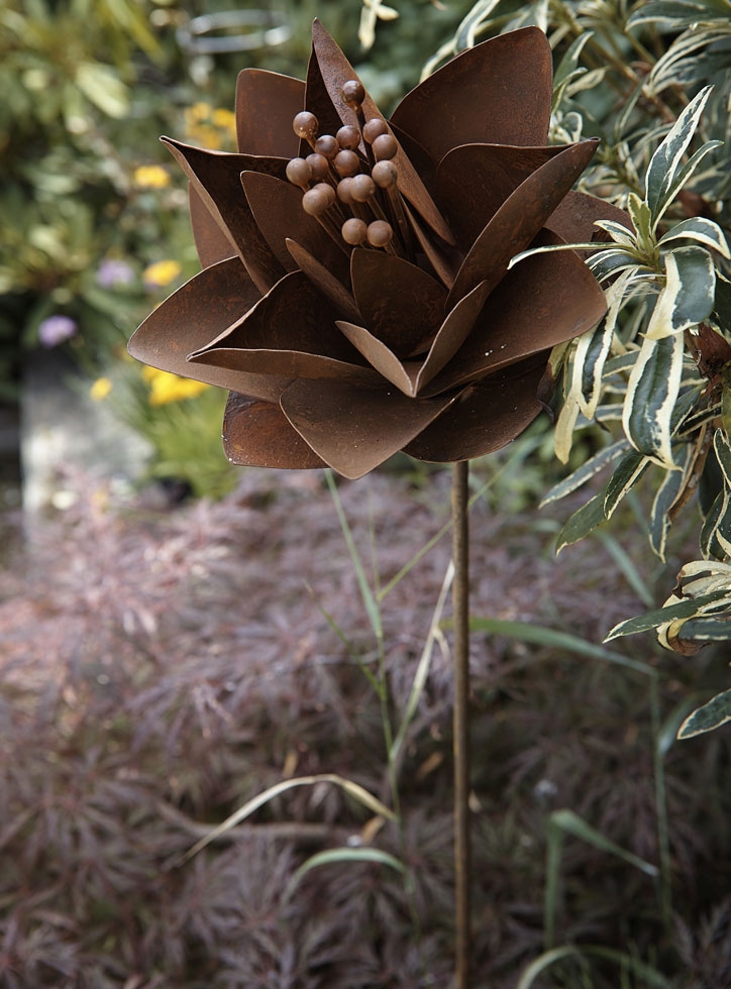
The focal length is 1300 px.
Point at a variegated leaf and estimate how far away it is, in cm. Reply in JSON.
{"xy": [671, 155], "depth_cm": 68.8}
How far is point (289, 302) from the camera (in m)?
0.665
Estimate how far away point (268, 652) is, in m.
1.138
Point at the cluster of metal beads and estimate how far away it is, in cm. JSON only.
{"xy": [351, 179], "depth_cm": 62.6}
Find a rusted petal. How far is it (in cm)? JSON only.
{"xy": [401, 159], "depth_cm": 66.0}
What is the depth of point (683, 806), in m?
1.080
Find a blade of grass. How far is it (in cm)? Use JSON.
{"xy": [283, 787], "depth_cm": 91.3}
